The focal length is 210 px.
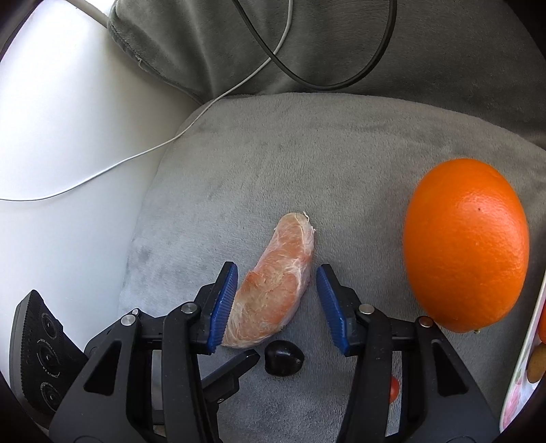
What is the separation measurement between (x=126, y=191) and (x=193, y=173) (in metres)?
0.106

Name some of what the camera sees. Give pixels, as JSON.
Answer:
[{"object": "whole orange", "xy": [466, 244]}, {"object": "flowered plate", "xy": [519, 392]}]

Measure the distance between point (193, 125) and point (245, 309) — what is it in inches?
8.46

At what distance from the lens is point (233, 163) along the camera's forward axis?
0.570ft

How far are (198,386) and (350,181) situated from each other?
12.8 cm

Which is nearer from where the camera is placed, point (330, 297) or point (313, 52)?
point (330, 297)

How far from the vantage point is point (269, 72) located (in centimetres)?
17.4

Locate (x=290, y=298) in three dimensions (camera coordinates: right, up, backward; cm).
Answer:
(0.8, -4.4, -10.4)

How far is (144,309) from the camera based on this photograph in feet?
0.590

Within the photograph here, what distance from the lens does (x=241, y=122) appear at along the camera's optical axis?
7.30 inches

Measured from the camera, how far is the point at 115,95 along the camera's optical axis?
0.540ft

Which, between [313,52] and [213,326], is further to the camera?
[313,52]

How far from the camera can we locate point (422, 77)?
0.345ft

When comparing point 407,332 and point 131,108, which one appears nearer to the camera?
point 407,332

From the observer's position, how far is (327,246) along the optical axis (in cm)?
12.0

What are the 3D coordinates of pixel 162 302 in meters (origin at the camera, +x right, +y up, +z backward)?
(-0.108, -0.084, -0.170)

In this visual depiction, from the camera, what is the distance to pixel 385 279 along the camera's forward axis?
0.328 ft

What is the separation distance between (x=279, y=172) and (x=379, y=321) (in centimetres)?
11.6
